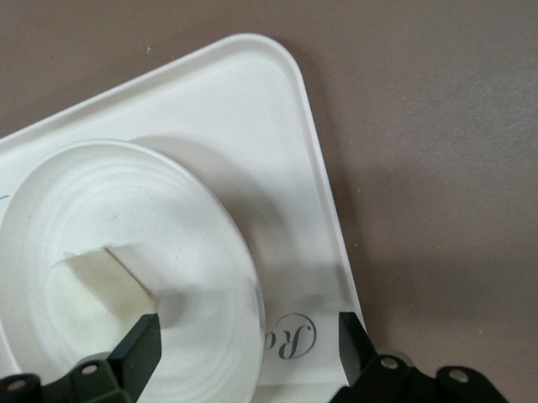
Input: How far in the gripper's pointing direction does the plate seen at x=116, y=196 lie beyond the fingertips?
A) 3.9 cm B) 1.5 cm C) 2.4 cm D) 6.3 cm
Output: D) 6.3 cm
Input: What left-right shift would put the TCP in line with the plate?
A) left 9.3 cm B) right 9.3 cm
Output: A) left 9.3 cm
